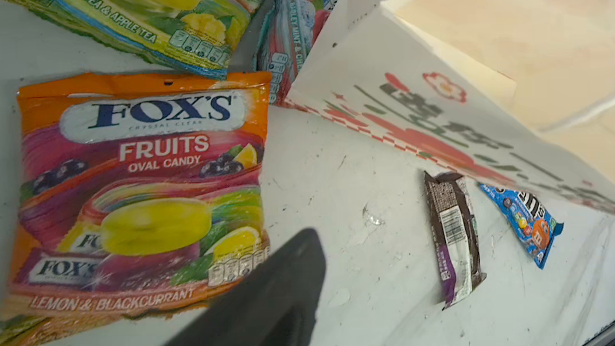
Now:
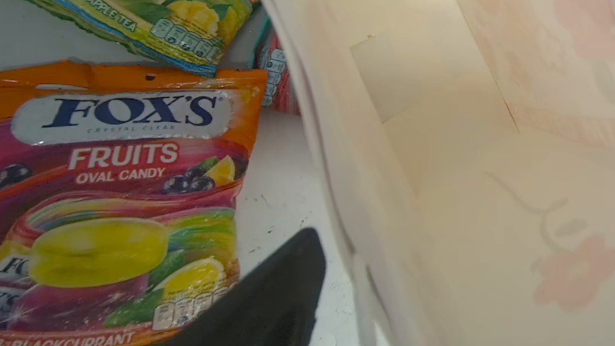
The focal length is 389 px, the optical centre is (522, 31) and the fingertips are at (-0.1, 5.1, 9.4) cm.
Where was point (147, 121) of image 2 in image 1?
[178, 118]
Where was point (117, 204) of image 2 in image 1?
[165, 187]
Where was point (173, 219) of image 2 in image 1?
[213, 197]
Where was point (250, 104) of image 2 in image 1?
[259, 100]
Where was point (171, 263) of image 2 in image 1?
[216, 232]
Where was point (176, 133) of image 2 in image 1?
[204, 127]
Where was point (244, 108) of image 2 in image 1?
[255, 104]
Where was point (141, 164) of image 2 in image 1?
[180, 154]
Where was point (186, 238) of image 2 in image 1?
[225, 212]
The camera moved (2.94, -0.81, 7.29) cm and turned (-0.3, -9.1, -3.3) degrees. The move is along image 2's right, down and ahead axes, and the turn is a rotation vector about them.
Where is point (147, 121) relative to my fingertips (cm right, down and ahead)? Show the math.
Match in image 1: (178, 118)
Lens distortion: small
Without the rotation = (178, 118) rotated by (0.3, 9.1, 3.3) degrees = (272, 90)
Parallax in x = 272 - 147 = 125 px
Pixels from centre = 272 - 522 = -250 px
Depth = (focal length * move right - pixels from centre * move ahead) / parallax = (389 * 2.94 - (-250) * 7.29) / 125 = (1143.66 - (-1822.5)) / 125 = 2966.16 / 125 = 23.7 cm
Right of the camera ≈ -22.9 cm
Down from the camera ≈ 5.1 cm
From the fingertips = (right, down, depth) - fingertips = (-22.9, 5.1, 23.7) - (-0.1, 5.1, 9.4) = (-22.8, 0.0, 14.3) cm
Would the fingertips close on that exact spot? no
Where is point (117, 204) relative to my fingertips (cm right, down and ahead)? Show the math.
Match in image 1: (165, 187)
Lens distortion: small
Without the rotation = (165, 187) rotated by (0.3, 9.1, 3.3) degrees = (259, 150)
Parallax in x = 259 - 117 = 142 px
Pixels from centre = 259 - 522 = -263 px
Depth = (focal length * move right - pixels from centre * move ahead) / parallax = (389 * 2.94 - (-263) * 7.29) / 142 = (1143.66 - (-1917.27)) / 142 = 3060.93 / 142 = 21.6 cm
Right of the camera ≈ -22.6 cm
Down from the camera ≈ 9.0 cm
From the fingertips = (right, down, depth) - fingertips = (-22.6, 9.0, 21.6) - (-0.1, 5.1, 9.4) = (-22.5, 3.9, 12.2) cm
Would the fingertips close on that exact spot? no
